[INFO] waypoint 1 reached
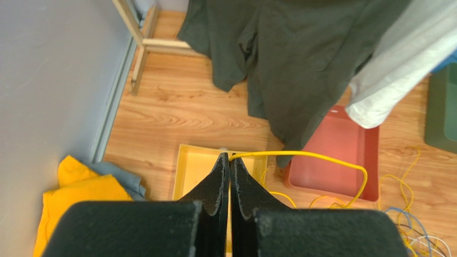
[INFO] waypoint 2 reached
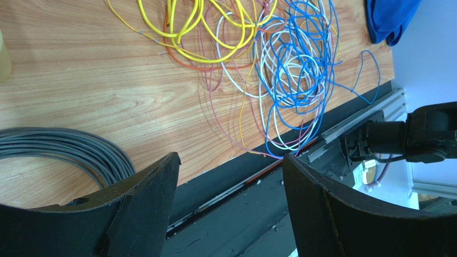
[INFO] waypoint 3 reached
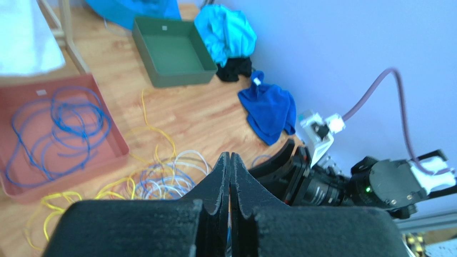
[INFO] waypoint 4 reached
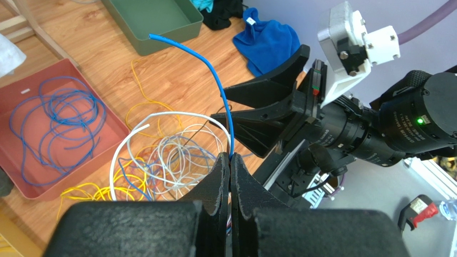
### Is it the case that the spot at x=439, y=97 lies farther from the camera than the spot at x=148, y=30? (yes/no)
no

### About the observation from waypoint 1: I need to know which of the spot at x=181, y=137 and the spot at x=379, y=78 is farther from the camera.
the spot at x=181, y=137

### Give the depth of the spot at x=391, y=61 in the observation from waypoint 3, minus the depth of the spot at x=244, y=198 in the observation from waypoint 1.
484 millimetres

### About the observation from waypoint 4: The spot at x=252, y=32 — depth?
647 millimetres

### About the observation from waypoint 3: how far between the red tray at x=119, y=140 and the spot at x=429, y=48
696 millimetres

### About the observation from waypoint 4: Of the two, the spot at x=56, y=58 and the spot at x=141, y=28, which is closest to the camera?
the spot at x=56, y=58

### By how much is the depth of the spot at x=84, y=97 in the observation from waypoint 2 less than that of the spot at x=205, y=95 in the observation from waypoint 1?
421 millimetres

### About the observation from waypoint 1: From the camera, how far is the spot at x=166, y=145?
547 millimetres

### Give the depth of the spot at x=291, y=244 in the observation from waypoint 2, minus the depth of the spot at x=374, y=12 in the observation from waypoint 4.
-230 millimetres

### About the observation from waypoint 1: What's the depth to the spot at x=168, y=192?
515 millimetres

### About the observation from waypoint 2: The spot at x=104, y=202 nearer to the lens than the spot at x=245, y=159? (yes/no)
yes

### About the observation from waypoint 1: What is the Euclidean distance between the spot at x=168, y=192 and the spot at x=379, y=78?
447 millimetres

